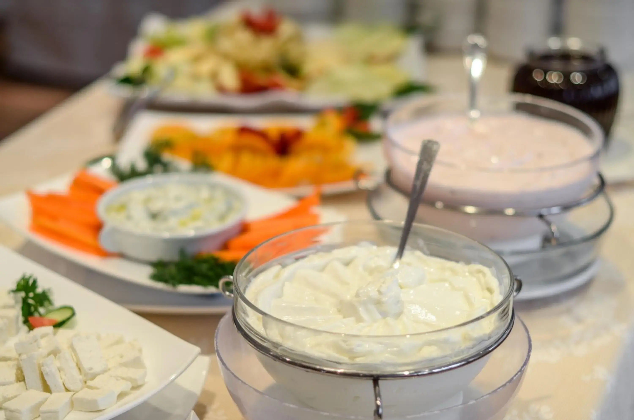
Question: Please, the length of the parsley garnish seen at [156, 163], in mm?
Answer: 97 mm

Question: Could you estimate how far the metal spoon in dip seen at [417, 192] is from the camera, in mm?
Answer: 784 mm

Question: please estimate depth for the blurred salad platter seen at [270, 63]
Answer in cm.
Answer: 151.0 cm

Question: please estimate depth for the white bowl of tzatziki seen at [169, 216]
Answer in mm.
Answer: 912 mm

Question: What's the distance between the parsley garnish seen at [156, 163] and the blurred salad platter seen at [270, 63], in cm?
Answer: 48.8 cm

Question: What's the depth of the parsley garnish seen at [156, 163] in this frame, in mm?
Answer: 1060 mm

